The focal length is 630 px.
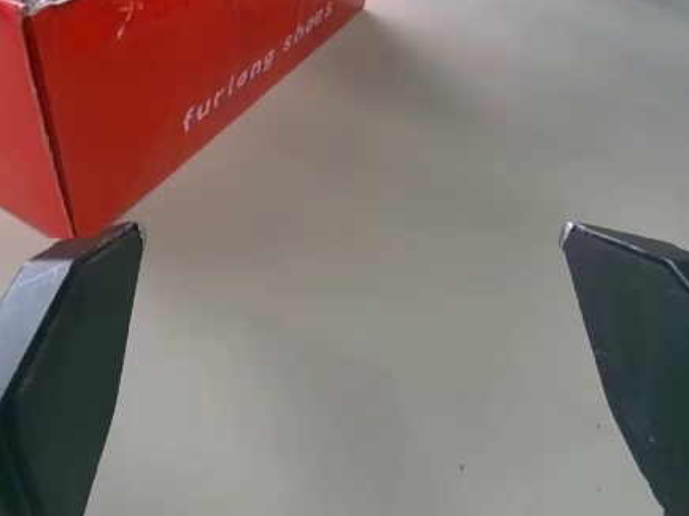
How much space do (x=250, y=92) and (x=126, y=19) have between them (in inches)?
2.87

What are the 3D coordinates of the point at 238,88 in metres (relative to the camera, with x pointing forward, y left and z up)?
(0.186, 0.032, 0.052)

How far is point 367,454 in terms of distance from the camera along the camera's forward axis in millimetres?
134

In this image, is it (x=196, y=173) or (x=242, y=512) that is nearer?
(x=242, y=512)

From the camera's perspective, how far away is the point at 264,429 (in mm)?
133

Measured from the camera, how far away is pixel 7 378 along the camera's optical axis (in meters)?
0.060

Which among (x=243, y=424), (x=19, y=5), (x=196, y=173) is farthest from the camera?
(x=196, y=173)

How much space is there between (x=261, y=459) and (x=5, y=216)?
91 mm

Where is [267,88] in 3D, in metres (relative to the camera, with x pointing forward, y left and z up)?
(0.207, 0.026, 0.057)

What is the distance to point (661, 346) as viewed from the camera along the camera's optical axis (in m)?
0.081

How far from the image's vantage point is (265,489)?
124 millimetres

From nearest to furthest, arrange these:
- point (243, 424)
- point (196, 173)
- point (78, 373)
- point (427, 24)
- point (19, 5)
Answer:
point (78, 373), point (19, 5), point (243, 424), point (196, 173), point (427, 24)

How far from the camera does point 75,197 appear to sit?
0.449 ft

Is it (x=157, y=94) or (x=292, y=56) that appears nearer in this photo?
(x=157, y=94)

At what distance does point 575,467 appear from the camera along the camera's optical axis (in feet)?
0.463

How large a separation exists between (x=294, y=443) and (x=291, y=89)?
12.6 cm

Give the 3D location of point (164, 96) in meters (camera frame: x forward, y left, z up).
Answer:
(0.150, 0.045, 0.040)

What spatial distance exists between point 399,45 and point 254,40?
0.258 ft

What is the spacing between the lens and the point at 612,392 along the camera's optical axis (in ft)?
0.308

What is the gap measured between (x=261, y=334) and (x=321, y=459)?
0.033m

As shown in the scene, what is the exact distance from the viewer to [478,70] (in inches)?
9.28

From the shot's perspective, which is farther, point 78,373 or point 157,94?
point 157,94
